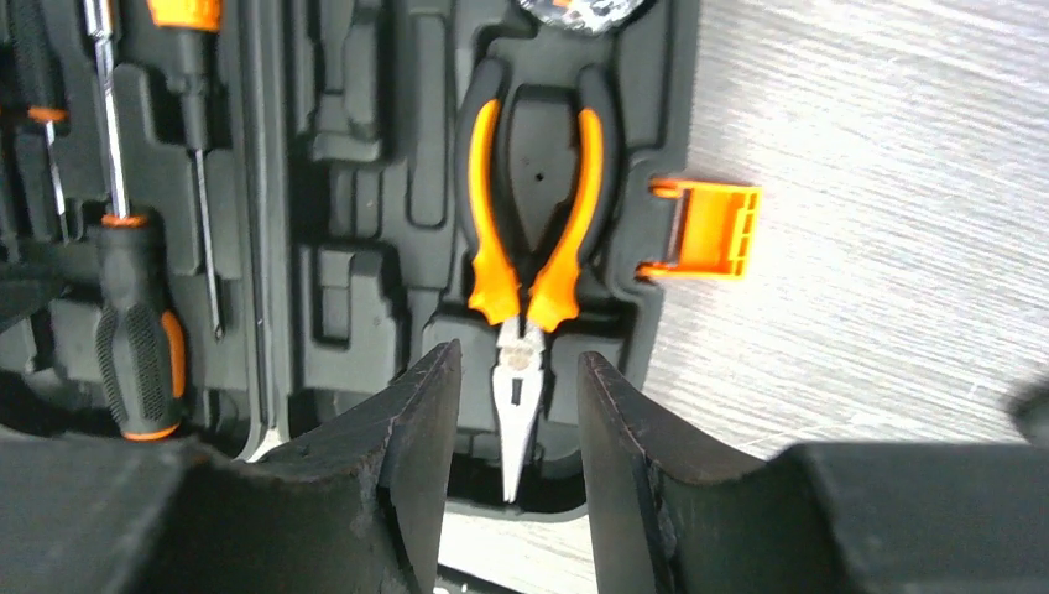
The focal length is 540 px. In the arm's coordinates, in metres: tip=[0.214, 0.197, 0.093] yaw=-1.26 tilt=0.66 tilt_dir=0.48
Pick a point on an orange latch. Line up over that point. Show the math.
Orange latch: pixel (711, 235)
Going straight down, the gripper lands at: (537, 312)
Gap right in the image ~ 0.066 m
Gap up in the image ~ 0.026 m
Image right, in the arm's axes = (cos(yaw), sin(yaw)) = (cos(-1.26), sin(-1.26)) = (0.306, -0.952)
Image up, in the arm's axes = (-sin(yaw), cos(yaw)) = (0.952, 0.306)
Move = gap right * image right + gap up * image up = 0.066 * (0.306, -0.952) + 0.026 * (0.952, 0.306) = (0.045, -0.055) m
New position = tip + move = (0.214, 0.197) + (0.045, -0.055) = (0.259, 0.142) m
Length of the move = sqrt(0.045**2 + (-0.055)**2) = 0.071 m
Already lined up (within 0.02 m)? 0.071 >= 0.02, so no
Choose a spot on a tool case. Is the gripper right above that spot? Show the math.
Tool case: pixel (344, 73)
Going straight down, the gripper lands at: (537, 312)
Gap right in the image ~ -0.071 m
Gap up in the image ~ 0.085 m
Image right, in the arm's axes = (cos(yaw), sin(yaw)) = (cos(-1.26), sin(-1.26)) = (0.306, -0.952)
Image up, in the arm's axes = (-sin(yaw), cos(yaw)) = (0.952, 0.306)
Move = gap right * image right + gap up * image up = -0.071 * (0.306, -0.952) + 0.085 * (0.952, 0.306) = (0.059, 0.094) m
New position = tip + move = (0.214, 0.197) + (0.059, 0.094) = (0.273, 0.291) m
Length of the move = sqrt(0.059**2 + 0.094**2) = 0.111 m
Lined up (within 0.02 m)? 0.111 >= 0.02, so no
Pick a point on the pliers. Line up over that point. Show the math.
Pliers: pixel (496, 296)
Going straight down, the gripper lands at: (537, 312)
Gap right in the image ~ -0.015 m
Gap up in the image ~ 0.006 m
Image right, in the arm's axes = (cos(yaw), sin(yaw)) = (cos(-1.26), sin(-1.26)) = (0.306, -0.952)
Image up, in the arm's axes = (-sin(yaw), cos(yaw)) = (0.952, 0.306)
Move = gap right * image right + gap up * image up = -0.015 * (0.306, -0.952) + 0.006 * (0.952, 0.306) = (0.001, 0.016) m
New position = tip + move = (0.214, 0.197) + (0.001, 0.016) = (0.215, 0.213) m
Length of the move = sqrt(0.001**2 + 0.016**2) = 0.016 m
Already lined up (within 0.02 m)? 0.016 < 0.02, so yes
